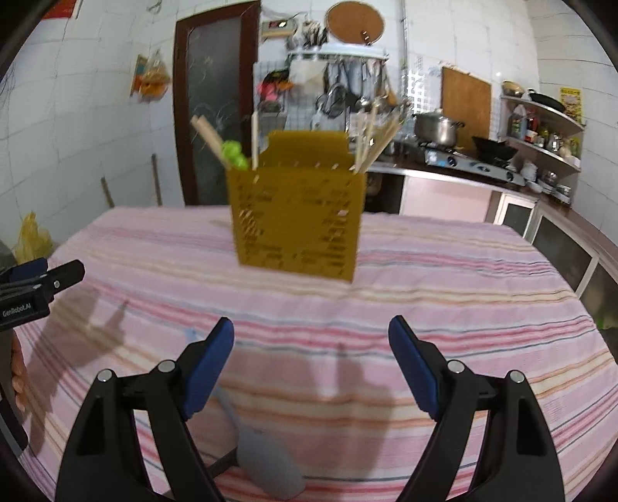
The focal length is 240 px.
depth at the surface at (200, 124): 21 centimeters.
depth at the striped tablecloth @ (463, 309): 23 centimeters.
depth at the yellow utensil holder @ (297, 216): 25 centimeters.
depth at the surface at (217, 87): 123 centimeters.
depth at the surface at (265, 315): 23 centimeters.
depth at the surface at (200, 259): 31 centimeters.
